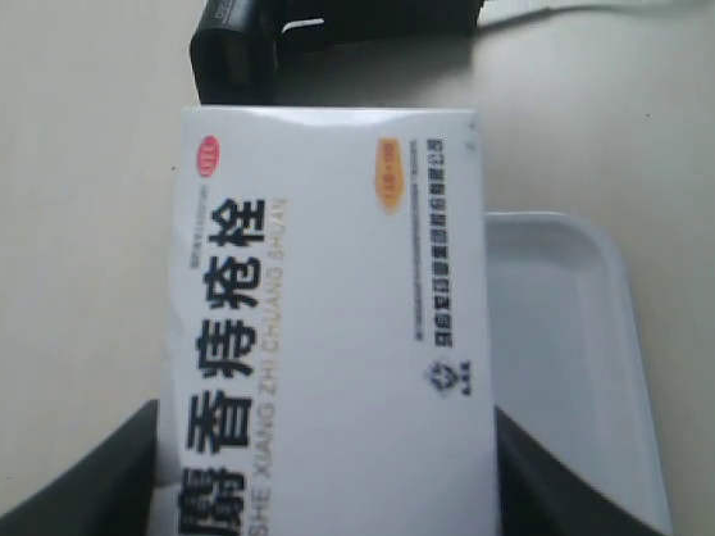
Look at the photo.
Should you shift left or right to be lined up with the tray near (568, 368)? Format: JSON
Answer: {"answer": "right"}
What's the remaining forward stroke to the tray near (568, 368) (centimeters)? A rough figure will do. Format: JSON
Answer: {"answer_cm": 13}
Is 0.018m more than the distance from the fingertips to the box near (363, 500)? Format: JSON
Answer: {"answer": false}
